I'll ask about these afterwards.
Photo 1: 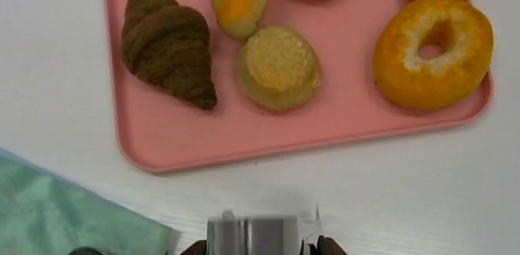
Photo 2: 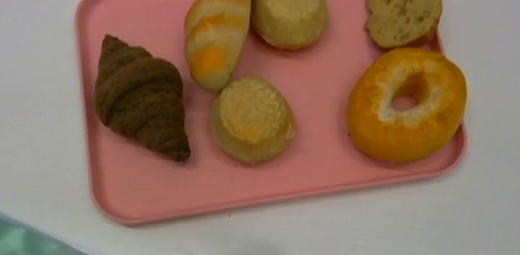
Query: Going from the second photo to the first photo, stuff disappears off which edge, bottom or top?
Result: Top
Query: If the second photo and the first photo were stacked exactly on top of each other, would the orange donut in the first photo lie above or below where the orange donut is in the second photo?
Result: Above
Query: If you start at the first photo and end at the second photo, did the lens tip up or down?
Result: Up
